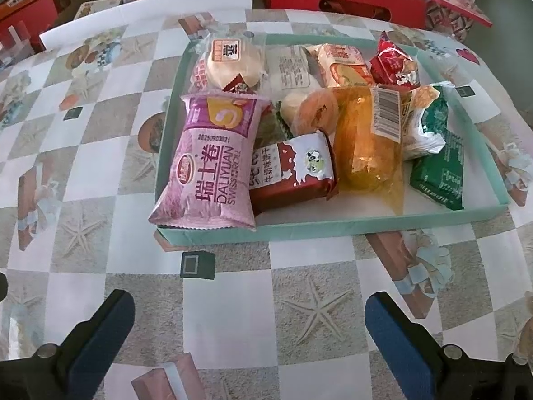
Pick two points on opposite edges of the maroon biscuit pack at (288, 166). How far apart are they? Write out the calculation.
True size ≈ 4.3 cm
Endpoints: (282, 142), (298, 203)
Size in the image = √((298 − 282)² + (203 − 142)²) = 63 px
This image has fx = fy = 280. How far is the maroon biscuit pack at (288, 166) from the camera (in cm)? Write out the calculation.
Depth = focal length × true size ÷ size in the image = 280 × 4.3 ÷ 63 = 19.1 cm
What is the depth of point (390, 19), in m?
0.402
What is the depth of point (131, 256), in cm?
19.5
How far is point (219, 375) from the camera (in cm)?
15.8
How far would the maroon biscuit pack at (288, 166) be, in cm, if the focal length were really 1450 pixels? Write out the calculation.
Depth = focal length × true size ÷ size in the image = 1450 × 4.3 ÷ 63 = 99.0 cm
